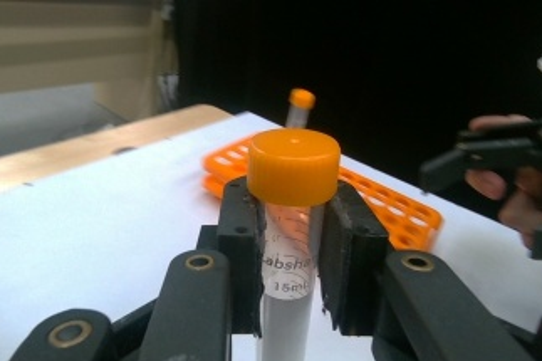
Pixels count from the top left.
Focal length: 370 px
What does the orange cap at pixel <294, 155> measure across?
Somewhere near 0.02 m.
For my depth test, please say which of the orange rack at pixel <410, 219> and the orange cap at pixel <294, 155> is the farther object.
The orange rack is the farther one.
